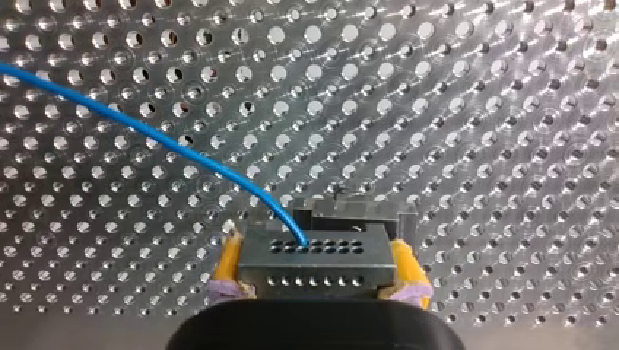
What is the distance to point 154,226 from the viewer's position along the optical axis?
0.295 m

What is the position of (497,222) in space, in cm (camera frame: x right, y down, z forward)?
(11.5, 2.2, 27.4)

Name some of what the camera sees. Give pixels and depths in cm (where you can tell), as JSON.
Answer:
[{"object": "blue cable", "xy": [145, 130]}, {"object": "grey metal connector", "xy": [314, 255], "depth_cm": 12.5}]

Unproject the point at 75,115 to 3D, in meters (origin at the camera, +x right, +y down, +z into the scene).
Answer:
(-0.143, -0.043, 0.268)

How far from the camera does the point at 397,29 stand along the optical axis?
23.4cm

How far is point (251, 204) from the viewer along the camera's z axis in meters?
0.283

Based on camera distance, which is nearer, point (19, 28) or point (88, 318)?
point (19, 28)

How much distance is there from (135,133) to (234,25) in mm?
90

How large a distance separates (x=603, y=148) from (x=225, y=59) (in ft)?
0.724

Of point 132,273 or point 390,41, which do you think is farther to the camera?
point 132,273

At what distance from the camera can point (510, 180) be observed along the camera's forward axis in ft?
0.862

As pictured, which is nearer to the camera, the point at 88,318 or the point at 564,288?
the point at 564,288

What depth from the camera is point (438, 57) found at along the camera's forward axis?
0.238m

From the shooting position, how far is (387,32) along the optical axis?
235 millimetres

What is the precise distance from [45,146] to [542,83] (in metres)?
0.296

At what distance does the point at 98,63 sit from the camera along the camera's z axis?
254 millimetres

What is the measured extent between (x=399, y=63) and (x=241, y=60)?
0.287 ft

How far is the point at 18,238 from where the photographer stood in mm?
311
